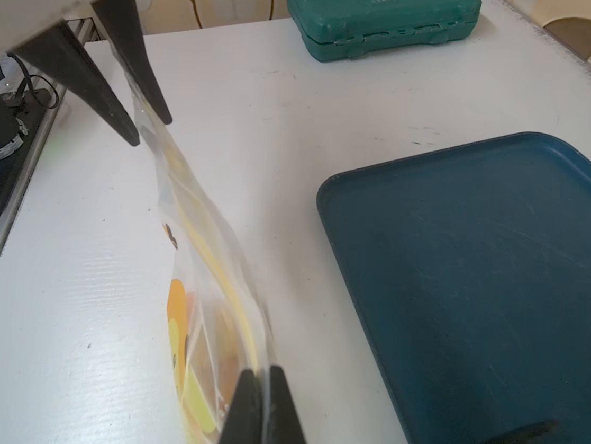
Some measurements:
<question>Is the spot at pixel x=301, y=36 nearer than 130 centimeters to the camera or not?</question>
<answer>yep</answer>
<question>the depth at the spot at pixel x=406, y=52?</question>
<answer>50.0 centimeters</answer>
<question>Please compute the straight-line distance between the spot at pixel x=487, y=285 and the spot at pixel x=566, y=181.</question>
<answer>14.7 centimeters</answer>
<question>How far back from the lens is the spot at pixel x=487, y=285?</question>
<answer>29.9 centimeters</answer>
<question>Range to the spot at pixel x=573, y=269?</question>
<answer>31.0 centimeters</answer>
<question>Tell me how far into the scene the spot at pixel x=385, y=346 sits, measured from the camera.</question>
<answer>27.1 centimeters</answer>
